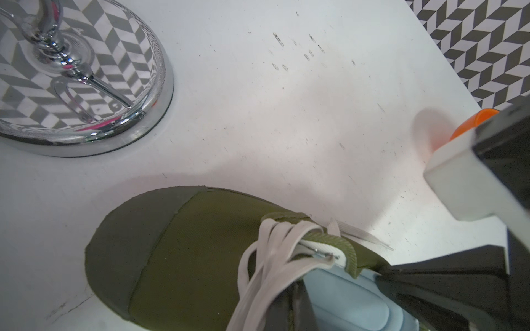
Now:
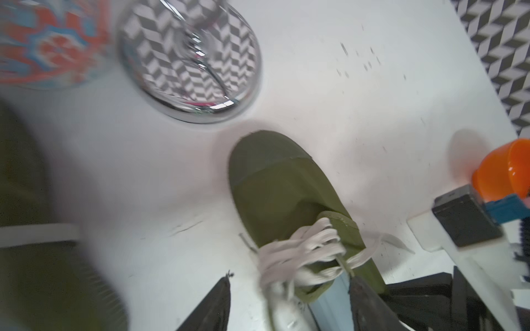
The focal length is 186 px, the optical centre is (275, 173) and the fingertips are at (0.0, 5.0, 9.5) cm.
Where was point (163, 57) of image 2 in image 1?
[11, 71]
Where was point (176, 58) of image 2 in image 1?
[35, 72]
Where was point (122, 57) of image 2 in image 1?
out of view
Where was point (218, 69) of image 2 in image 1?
[118, 77]
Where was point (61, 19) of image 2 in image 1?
out of view
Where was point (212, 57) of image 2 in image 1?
[96, 62]
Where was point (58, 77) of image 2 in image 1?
out of view
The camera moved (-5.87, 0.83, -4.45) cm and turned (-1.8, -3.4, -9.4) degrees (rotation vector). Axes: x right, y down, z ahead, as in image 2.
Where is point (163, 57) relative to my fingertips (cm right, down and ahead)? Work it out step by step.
In image 1: (11, 71)
Lens distortion: small
Corrected for the turn = (11, 71) rotated by (1.8, 3.4, 9.4) degrees = (56, 32)
Parallax in x = 56 − 163 = -107 px
Pixels from centre = 56 − 275 = -219 px
Depth = (focal length × move right − pixels from centre × move ahead) ÷ parallax = (186 × (-5.87) − (-219) × (-4.45)) ÷ (-107) = (-1091.82 − 974.55) ÷ (-107) = -2066.37 ÷ (-107) = 19.3 cm
Right of the camera ≈ -11.7 cm
Down from the camera ≈ -11.3 cm
From the fingertips = (right, down, depth) − fingertips = (-11.7, -11.3, 19.3) − (0.0, 5.0, 9.5) = (-11.7, -16.3, 9.8) cm
If I closed now, would that point be between the fingertips? no
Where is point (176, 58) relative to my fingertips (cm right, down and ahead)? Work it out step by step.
In image 1: (35, 72)
Lens distortion: small
Corrected for the turn = (35, 72) rotated by (1.8, 3.4, 9.4) degrees = (77, 36)
Parallax in x = 77 − 176 = -99 px
Pixels from centre = 77 − 275 = -198 px
Depth = (focal length × move right − pixels from centre × move ahead) ÷ parallax = (186 × (-5.87) − (-198) × (-4.45)) ÷ (-99) = (-1091.82 − 881.1) ÷ (-99) = -1972.92 ÷ (-99) = 19.9 cm
Right of the camera ≈ -10.8 cm
Down from the camera ≈ -11.6 cm
From the fingertips = (right, down, depth) − fingertips = (-10.8, -11.6, 19.9) − (0.0, 5.0, 9.5) = (-10.8, -16.6, 10.4) cm
If I closed now, would that point be between the fingertips? no
